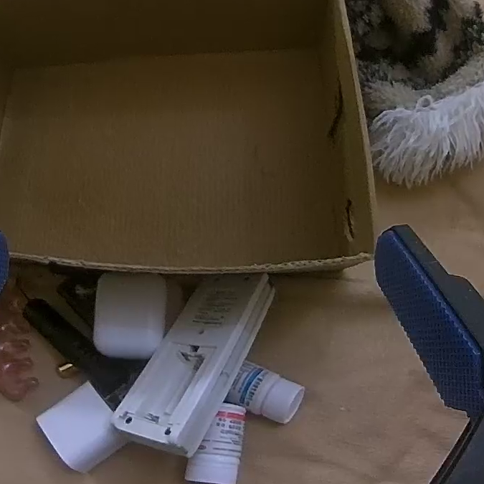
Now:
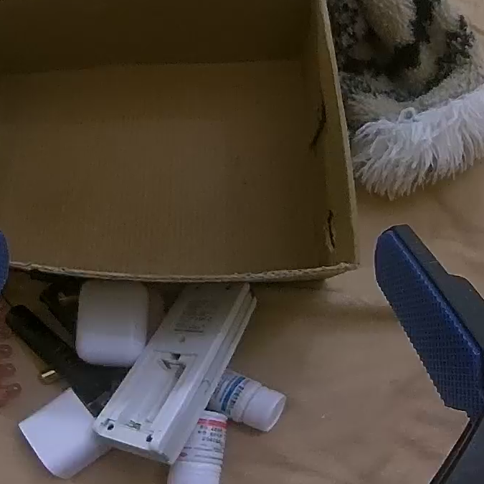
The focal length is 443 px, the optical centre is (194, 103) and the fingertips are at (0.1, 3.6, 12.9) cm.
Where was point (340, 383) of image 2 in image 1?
[359, 374]
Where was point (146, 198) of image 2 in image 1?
[164, 189]
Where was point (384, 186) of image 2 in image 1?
[402, 174]
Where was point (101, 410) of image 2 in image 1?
[119, 403]
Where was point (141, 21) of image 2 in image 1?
[156, 11]
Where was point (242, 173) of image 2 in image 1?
[260, 163]
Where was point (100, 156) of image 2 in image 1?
[117, 148]
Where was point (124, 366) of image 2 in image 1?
[142, 358]
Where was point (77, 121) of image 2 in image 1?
[92, 113]
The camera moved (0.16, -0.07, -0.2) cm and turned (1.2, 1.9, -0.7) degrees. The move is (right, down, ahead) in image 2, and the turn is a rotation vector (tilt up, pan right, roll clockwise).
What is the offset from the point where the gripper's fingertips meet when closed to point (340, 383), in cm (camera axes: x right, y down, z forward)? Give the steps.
Match in image 1: (359, 374)
Lens distortion: too large to triangulate
Depth by eye ~ 20.7 cm
Right of the camera ~ 8.3 cm
Down from the camera ~ 16.0 cm
From the fingertips = (right, down, depth) - fingertips = (8.3, 16.0, 20.7) - (0.1, 3.6, 12.9) = (8.2, 12.4, 7.8) cm
Is that point where the fingertips would close? no
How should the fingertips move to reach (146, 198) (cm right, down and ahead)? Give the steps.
Match in image 1: (164, 189)
Lens distortion: small
With the camera's turn undone = (164, 189) rotated by (-1.2, -1.9, 0.7) degrees = (148, 198)
Parallax in x = 148 - 146 = 2 px, too small to triangulate
Depth by eye ~ 31.1 cm
Right of the camera ~ -3.5 cm
Down from the camera ~ 6.8 cm
From the fingertips = (right, down, depth) - fingertips = (-3.5, 6.8, 31.1) - (0.1, 3.6, 12.9) = (-3.6, 3.2, 18.2) cm
Is that point where the fingertips would close? no
